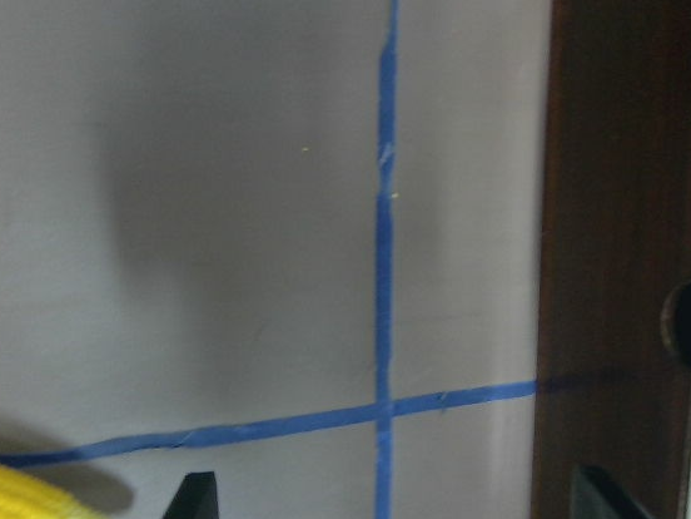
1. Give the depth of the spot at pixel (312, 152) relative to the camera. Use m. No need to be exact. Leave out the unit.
0.31
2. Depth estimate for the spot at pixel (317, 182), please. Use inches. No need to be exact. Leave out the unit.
12
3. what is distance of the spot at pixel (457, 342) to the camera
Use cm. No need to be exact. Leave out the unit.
36
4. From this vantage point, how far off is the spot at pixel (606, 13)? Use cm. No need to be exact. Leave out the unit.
30
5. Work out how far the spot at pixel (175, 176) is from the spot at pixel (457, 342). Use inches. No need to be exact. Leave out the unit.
8
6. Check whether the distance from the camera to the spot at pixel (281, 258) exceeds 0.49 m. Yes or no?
no
